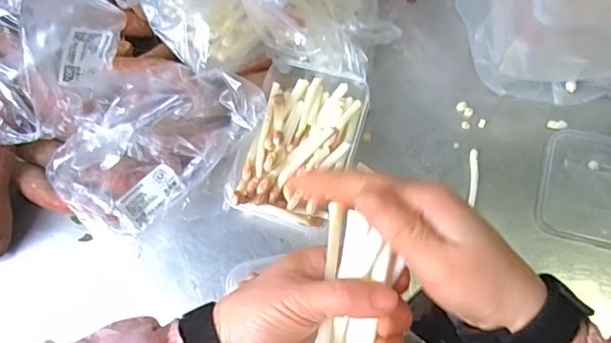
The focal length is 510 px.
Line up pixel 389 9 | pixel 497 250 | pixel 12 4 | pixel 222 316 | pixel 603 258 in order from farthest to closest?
pixel 389 9, pixel 603 258, pixel 12 4, pixel 222 316, pixel 497 250

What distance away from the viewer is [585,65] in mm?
487

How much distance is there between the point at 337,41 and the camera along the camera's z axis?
49.8 centimetres

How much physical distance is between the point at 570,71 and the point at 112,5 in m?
0.456

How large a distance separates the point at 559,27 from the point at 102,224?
0.461 m

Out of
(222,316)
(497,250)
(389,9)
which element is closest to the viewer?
(497,250)

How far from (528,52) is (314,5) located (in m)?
0.204

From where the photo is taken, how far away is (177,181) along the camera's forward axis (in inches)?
19.14

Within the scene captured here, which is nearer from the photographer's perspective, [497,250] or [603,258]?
[497,250]

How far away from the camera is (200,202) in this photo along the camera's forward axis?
49.3 cm

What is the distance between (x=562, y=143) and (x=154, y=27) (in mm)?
425

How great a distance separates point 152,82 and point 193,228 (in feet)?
0.501

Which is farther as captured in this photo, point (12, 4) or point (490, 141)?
point (490, 141)

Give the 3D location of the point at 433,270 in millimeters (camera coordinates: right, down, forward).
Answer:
(64, 49, 258)

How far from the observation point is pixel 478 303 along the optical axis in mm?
259

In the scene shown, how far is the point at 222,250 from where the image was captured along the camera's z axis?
519 millimetres

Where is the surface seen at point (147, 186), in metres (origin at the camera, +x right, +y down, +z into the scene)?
(-0.148, 0.014, 0.477)

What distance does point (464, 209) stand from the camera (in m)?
0.268

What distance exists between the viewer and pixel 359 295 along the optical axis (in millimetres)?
278

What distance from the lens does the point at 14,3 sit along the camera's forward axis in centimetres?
41.8

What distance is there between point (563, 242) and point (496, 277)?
0.300m

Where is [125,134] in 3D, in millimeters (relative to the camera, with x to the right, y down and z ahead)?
(-160, -33, 449)
